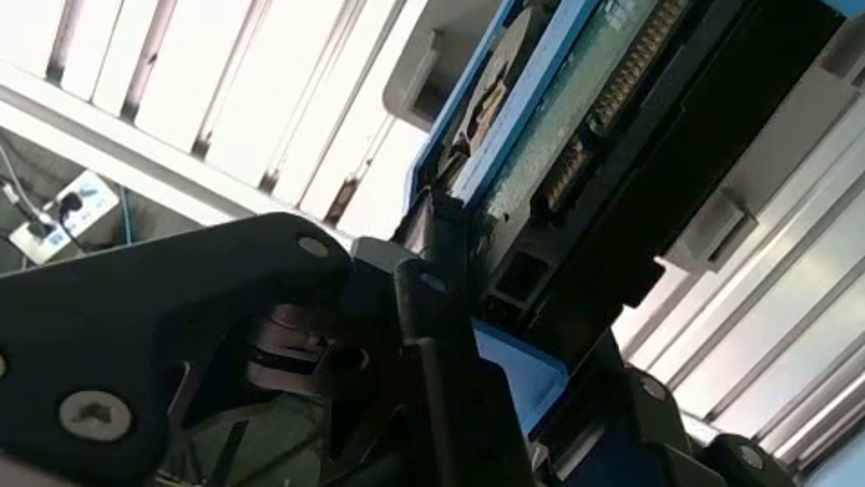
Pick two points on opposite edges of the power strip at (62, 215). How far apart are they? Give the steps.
Actual span ≈ 7.7 cm
Edges: (51, 202), (80, 236)
Span in pixels = √((80 - 51)² + (236 - 202)²) = 45 px
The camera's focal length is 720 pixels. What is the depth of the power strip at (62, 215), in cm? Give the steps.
Depth = focal length × actual span / span in pixels = 720 × 7.7 / 45 = 123.2 cm
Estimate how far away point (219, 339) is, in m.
0.094
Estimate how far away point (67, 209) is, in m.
1.294
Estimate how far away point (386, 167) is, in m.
0.394
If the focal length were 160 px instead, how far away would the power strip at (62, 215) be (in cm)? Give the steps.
Depth = focal length × actual span / span in pixels = 160 × 7.7 / 45 = 27.4 cm
